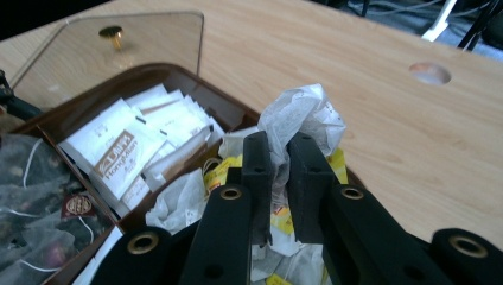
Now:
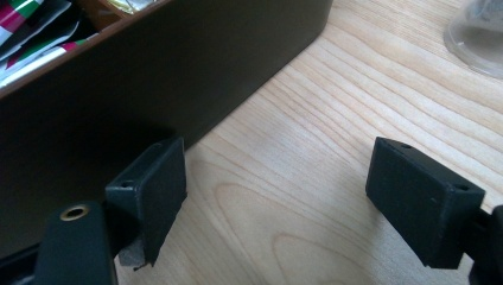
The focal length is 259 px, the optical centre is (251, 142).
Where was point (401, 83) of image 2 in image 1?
out of view
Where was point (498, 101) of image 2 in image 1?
out of view
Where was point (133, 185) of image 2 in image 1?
on the gripper
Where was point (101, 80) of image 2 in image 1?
on the gripper
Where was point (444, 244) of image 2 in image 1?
on the gripper
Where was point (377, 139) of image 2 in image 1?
on the gripper
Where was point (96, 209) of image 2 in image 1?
on the gripper
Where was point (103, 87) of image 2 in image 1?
on the gripper
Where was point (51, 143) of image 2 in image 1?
on the gripper
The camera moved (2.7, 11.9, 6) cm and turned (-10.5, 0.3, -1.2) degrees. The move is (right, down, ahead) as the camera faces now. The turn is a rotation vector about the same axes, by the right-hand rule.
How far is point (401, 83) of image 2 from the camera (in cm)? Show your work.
Same point in image 1: out of view, so can't triangulate
Estimated depth ≈ 12.9 cm
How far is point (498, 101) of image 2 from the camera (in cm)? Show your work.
Same point in image 1: out of view, so can't triangulate
Estimated depth ≈ 12.3 cm
